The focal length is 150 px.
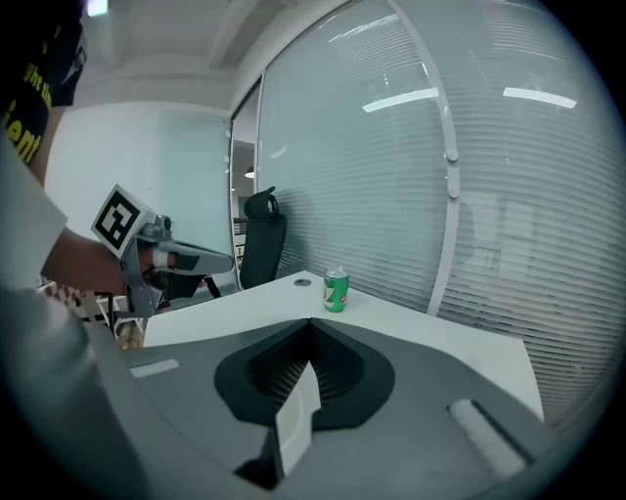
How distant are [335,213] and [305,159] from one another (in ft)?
1.049

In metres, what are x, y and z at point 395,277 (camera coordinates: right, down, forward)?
(0.279, 0.102, 0.450)

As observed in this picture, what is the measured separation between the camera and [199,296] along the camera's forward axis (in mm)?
1406

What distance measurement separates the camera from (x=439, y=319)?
0.297 meters

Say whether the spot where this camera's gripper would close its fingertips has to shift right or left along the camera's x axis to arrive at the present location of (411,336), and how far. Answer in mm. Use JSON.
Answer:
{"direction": "right", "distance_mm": 230}

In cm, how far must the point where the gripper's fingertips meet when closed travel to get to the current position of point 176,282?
20.2

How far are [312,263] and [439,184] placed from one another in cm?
60.2

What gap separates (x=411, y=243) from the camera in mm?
400

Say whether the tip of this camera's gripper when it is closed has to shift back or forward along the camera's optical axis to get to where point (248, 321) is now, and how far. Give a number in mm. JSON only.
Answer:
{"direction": "forward", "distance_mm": 226}

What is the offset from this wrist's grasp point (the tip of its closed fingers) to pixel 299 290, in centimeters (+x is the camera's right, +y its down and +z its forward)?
(-3.7, 9.7, 39.2)

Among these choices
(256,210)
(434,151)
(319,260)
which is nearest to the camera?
(434,151)

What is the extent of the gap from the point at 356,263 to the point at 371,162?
0.370 metres

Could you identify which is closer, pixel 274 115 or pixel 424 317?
pixel 424 317

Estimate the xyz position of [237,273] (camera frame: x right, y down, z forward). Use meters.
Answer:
(-1.062, 0.375, 1.933)

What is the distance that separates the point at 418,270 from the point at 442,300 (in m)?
0.118

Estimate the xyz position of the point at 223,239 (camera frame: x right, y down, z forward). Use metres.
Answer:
(-1.171, -0.102, 1.770)

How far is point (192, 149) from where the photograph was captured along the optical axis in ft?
4.146

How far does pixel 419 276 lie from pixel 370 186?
337 millimetres

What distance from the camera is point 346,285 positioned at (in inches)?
14.06

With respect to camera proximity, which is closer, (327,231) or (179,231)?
(327,231)

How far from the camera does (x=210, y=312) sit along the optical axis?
34.7cm

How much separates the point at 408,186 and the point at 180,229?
206.6 centimetres

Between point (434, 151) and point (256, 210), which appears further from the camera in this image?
point (256, 210)

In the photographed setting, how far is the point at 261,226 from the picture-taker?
0.788 meters

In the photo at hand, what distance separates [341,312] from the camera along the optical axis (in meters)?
0.378

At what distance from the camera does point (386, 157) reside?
402 millimetres

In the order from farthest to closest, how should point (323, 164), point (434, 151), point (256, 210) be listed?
point (256, 210)
point (323, 164)
point (434, 151)
